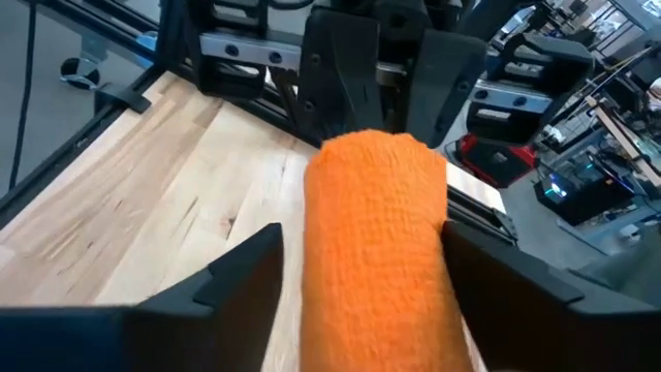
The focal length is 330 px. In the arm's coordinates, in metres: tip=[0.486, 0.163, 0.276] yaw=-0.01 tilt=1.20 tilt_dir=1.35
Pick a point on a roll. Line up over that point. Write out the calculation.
Roll: pixel (377, 238)
Going straight down, the gripper lands at: (361, 240)
Error right in the image ≈ -0.005 m (measured in the arm's xy plane; from this camera angle, the point appears right of the landing spot)
Error up in the image ≈ -0.010 m
Image right, in the arm's axes = (cos(yaw), sin(yaw)) = (cos(-0.01), sin(-0.01)) = (1.000, -0.010)
Image up, in the arm's axes = (-sin(yaw), cos(yaw)) = (0.010, 1.000)
Move = error right * image right + error up * image up = -0.005 * (1.000, -0.010) + (-0.010) * (0.010, 1.000) = (-0.005, -0.010) m
Target = tip + move = (0.486, 0.163) + (-0.005, -0.010) = (0.481, 0.153) m
Distance to move = sqrt((-0.005)^2 + (-0.010)^2) = 0.011 m
Lined up to begin with (within 0.02 m)? 0.011 < 0.02, so yes
